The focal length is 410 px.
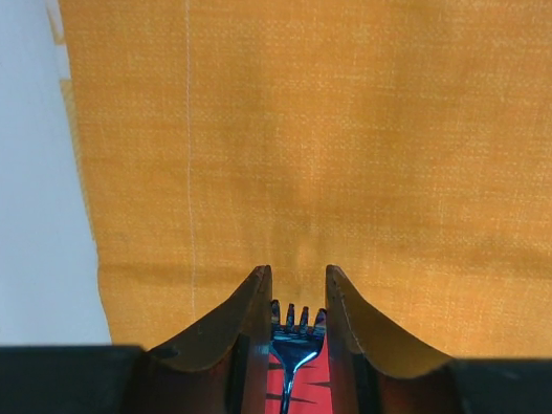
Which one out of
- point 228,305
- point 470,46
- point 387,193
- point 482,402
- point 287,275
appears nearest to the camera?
point 482,402

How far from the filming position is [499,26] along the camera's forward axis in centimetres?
14.1

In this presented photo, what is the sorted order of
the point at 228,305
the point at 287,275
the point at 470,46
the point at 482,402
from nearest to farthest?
the point at 482,402 < the point at 228,305 < the point at 470,46 < the point at 287,275

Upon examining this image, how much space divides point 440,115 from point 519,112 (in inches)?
1.13

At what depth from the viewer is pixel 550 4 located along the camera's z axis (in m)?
0.136

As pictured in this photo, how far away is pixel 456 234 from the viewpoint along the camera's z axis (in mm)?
170

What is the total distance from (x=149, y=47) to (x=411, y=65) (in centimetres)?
9.9

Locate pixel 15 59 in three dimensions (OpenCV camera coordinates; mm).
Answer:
(-105, -59, 171)

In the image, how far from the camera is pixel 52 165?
0.613 ft

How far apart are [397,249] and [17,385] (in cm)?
16.2

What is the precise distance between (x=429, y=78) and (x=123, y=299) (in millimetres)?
174

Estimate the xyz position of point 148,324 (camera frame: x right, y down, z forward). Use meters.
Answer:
(-0.066, 0.061, 0.212)

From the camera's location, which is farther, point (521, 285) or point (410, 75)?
point (521, 285)

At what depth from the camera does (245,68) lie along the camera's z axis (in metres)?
0.159

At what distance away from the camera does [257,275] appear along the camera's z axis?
0.434 ft

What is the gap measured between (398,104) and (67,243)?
0.165m

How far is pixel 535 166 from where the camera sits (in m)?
0.156

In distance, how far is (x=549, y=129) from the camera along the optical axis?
0.493 ft

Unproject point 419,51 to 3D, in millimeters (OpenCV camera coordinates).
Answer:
(52, -56, 148)

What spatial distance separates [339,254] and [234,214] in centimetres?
5.0

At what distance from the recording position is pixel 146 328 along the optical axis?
0.700ft

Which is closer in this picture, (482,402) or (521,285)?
(482,402)
